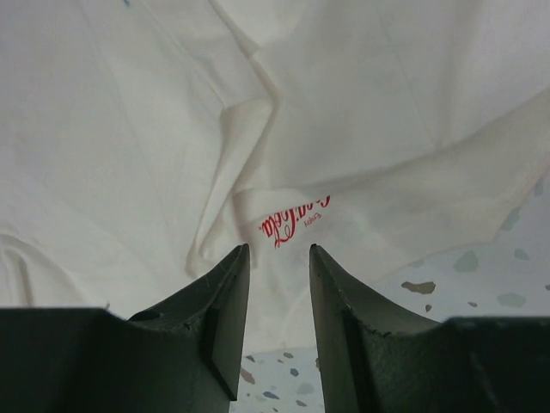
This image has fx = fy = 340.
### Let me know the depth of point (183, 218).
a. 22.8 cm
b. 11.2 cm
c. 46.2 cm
a.

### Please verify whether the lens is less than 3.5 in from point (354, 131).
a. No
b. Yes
a.

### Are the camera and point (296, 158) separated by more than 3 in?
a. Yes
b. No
a.

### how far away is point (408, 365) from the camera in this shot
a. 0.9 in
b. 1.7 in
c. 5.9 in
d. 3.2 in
b.

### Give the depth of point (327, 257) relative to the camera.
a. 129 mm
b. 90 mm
a.

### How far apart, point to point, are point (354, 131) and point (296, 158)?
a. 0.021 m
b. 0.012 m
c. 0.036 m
c.

